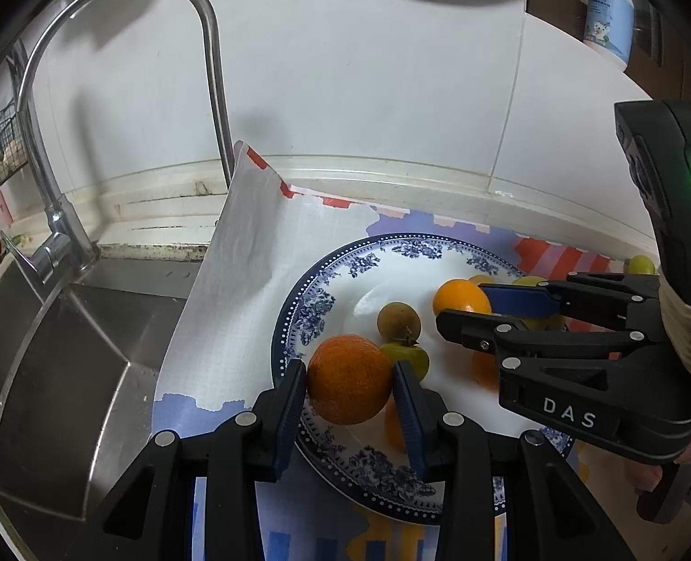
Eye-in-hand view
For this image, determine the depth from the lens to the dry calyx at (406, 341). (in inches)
6.0 in
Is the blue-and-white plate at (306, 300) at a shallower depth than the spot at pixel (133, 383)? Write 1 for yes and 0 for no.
1
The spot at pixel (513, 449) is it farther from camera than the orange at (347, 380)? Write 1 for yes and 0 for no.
0
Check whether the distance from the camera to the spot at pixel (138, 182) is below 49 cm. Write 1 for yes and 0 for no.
1
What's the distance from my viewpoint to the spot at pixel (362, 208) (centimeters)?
25.1 cm
